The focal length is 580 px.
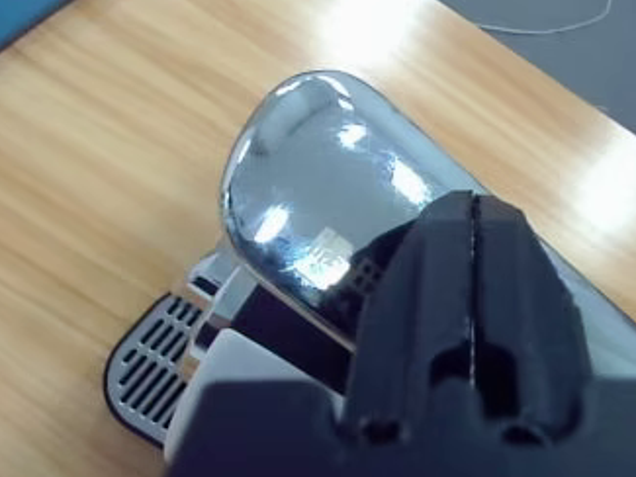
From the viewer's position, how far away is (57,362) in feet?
1.101

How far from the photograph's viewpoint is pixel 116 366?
1.024ft

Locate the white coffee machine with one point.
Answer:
(609,335)

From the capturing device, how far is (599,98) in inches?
60.03

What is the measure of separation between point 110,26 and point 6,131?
10.1cm

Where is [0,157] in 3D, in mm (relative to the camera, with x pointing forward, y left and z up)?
(383, 178, 47)

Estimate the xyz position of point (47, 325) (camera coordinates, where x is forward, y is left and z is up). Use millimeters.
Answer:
(344, 138, -46)

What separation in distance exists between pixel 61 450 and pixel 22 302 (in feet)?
0.270

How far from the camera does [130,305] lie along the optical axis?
1.158ft

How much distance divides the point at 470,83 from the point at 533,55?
124.9cm

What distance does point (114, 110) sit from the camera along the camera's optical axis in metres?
0.407

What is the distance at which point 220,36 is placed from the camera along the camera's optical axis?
44.7 cm

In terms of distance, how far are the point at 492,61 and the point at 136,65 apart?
272 millimetres

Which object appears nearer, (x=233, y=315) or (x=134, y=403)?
(x=233, y=315)

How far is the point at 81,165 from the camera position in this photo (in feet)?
1.269

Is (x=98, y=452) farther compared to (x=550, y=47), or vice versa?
(x=550, y=47)

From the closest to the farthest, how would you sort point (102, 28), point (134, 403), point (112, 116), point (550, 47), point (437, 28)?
point (134, 403) → point (112, 116) → point (102, 28) → point (437, 28) → point (550, 47)

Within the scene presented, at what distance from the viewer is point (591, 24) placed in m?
1.658
